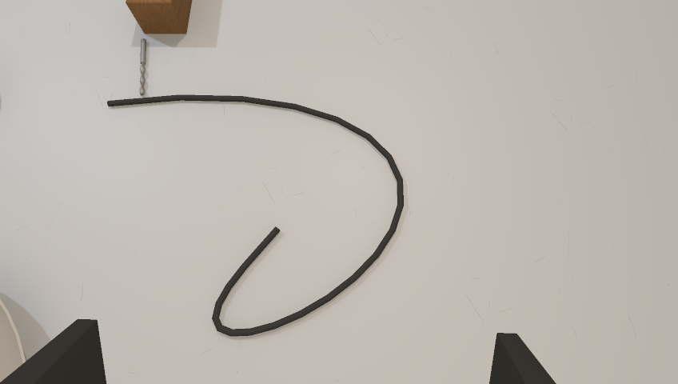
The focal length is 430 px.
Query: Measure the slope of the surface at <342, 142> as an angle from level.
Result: 0°
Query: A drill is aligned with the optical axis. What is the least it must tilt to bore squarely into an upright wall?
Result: 69°
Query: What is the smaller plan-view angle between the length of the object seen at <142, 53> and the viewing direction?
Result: 8°
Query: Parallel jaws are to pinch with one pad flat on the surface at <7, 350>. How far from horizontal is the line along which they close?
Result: 61°
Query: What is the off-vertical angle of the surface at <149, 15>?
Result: 0°
